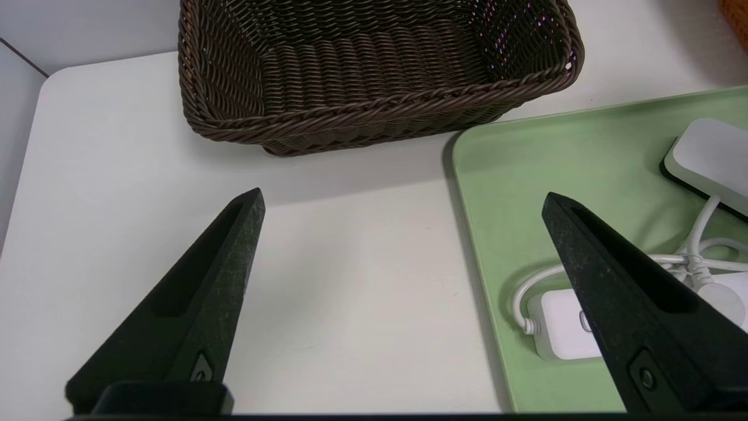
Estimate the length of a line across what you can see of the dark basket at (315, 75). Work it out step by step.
Real span ~ 28.8 cm
Opposite edges: (180, 77), (576, 77)
Apparent span = 576 - 180 = 396 px
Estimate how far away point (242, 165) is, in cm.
36.8
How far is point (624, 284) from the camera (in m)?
0.08
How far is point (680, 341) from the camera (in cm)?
6.7
